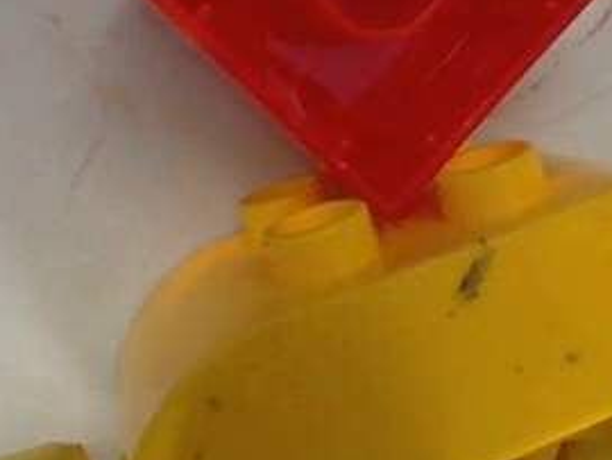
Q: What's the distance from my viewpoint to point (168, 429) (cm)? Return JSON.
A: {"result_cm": 6.7}
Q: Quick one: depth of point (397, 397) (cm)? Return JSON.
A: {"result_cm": 7.0}
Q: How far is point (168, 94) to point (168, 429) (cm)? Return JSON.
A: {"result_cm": 4.0}
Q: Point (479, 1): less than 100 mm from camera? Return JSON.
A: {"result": true}
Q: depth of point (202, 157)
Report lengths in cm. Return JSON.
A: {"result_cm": 9.6}
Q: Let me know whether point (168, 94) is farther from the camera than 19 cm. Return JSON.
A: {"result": false}
